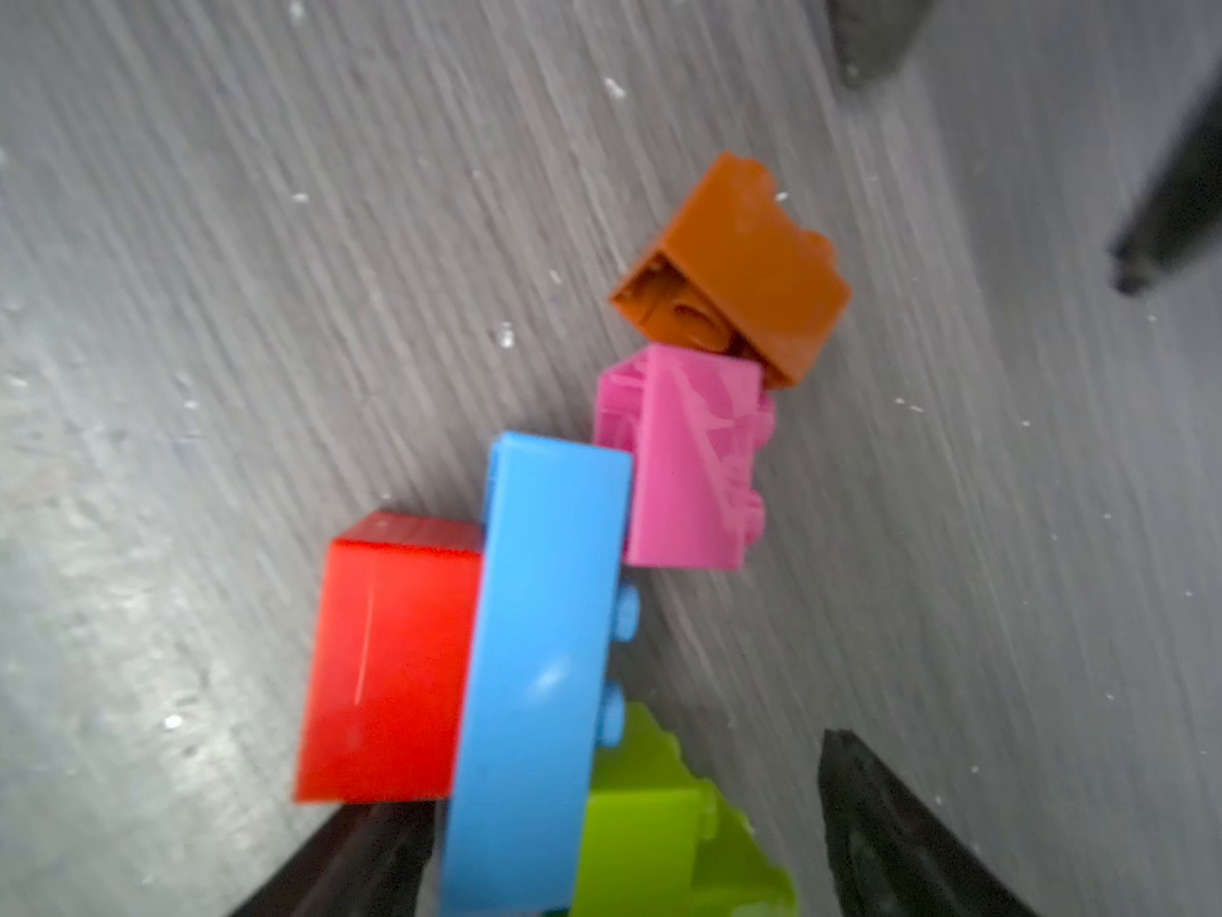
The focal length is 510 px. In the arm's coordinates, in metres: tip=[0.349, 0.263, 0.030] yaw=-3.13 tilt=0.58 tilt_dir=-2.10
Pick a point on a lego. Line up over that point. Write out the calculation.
Lego: at (733, 288)
Spot straight below the gripper: (633, 720)
Offset right in the image ~ 0.006 m
Offset up in the image ~ 0.076 m
Image right, in the arm's axes = (cos(yaw), sin(yaw)) = (cos(-3.13), sin(-3.13)) = (-1.000, -0.012)
Image up, in the arm's axes = (-sin(yaw), cos(yaw)) = (0.012, -1.000)
Move = offset right * image right + offset up * image up = 0.006 * (-1.000, -0.012) + 0.076 * (0.012, -1.000) = (-0.005, -0.076) m
Target = tip + move = (0.349, 0.263) + (-0.005, -0.076) = (0.344, 0.187) m
Distance to move = sqrt((-0.005)**2 + (-0.076)**2) = 0.076 m
Lined up before moving (within 0.02 m)? 0.076 >= 0.02, so no
